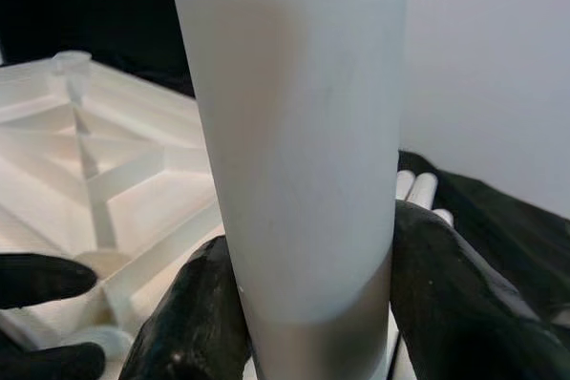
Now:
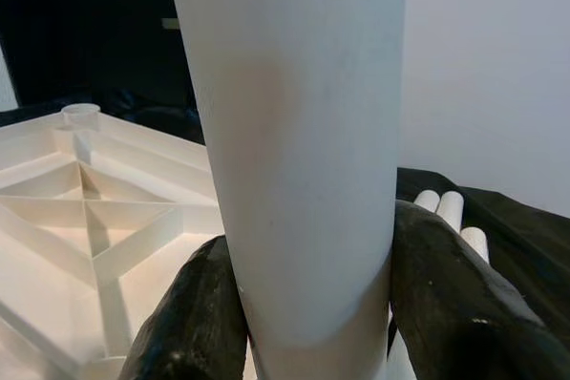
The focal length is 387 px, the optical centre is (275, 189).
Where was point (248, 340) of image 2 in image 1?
on the gripper
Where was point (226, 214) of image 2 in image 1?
on the gripper
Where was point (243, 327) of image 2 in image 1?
on the gripper
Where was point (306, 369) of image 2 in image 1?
moved
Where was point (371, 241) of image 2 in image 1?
on the gripper
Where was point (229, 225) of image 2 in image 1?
on the gripper
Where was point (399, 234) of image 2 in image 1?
on the gripper
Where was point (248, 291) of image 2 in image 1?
on the gripper
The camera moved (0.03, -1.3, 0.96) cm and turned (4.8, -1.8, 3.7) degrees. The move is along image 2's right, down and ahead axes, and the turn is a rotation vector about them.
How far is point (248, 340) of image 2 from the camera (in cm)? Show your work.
Same point in image 1: it moves with the camera, so can't triangulate
Depth by eye: about 8.7 cm
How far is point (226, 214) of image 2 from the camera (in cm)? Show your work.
Same point in image 1: it moves with the camera, so can't triangulate
Depth by eye: about 7.0 cm
